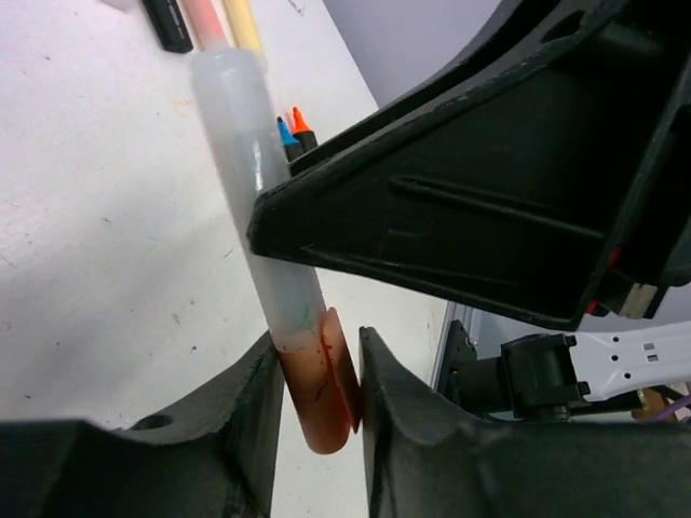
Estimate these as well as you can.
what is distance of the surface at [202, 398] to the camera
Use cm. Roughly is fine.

9 cm or so.

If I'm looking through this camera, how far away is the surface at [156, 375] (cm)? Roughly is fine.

It's roughly 22 cm from the lens.

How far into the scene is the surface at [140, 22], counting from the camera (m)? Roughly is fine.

0.28 m, roughly.

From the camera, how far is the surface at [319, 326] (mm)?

Depth: 118 mm.

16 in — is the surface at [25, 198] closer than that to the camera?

yes

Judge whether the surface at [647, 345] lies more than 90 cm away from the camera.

no

